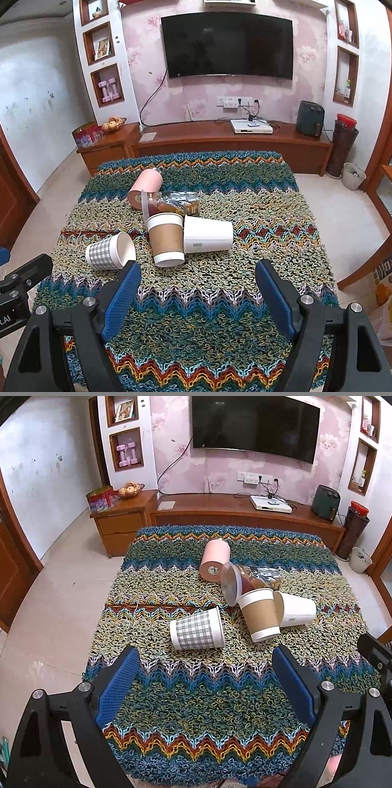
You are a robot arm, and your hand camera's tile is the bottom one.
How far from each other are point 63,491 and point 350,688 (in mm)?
2978

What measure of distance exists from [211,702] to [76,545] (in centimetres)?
219.0

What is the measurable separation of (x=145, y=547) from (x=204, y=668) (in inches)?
15.26

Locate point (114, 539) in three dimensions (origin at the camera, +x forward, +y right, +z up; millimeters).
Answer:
(1389, -671, 434)

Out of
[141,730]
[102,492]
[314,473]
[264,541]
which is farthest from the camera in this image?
[314,473]

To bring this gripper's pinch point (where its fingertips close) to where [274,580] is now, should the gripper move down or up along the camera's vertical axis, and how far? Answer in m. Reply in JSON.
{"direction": "up", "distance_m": 0.063}

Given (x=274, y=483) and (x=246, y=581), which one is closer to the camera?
(x=246, y=581)

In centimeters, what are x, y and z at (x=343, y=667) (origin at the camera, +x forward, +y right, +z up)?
(26.7, 30.1, -15.2)

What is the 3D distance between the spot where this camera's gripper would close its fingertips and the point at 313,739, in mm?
98

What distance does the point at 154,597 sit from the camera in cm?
40.4

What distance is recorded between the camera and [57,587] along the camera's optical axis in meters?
1.373

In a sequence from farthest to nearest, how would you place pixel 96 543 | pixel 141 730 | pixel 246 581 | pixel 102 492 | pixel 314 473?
1. pixel 96 543
2. pixel 314 473
3. pixel 102 492
4. pixel 246 581
5. pixel 141 730

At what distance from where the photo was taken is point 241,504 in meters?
1.370

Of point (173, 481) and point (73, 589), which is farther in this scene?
point (173, 481)

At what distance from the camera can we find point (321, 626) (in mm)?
333

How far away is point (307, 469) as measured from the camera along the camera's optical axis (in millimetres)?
1202

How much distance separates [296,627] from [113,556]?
1567 millimetres

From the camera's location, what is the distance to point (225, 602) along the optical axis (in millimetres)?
386

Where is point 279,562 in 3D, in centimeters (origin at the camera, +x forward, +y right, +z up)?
(46.8, 22.8, 8.2)

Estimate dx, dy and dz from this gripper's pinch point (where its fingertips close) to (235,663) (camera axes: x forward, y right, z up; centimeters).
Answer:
(17.4, 6.3, -8.7)

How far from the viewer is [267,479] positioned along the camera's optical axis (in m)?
1.368

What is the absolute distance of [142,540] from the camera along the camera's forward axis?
1.814 ft

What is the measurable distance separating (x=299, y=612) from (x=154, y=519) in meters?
1.326

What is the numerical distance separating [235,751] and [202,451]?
1.775 metres

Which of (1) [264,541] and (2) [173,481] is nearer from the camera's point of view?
(1) [264,541]

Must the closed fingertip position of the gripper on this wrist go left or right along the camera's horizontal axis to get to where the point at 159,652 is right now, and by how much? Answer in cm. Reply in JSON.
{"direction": "left", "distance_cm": 7.4}

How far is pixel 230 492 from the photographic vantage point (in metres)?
1.530
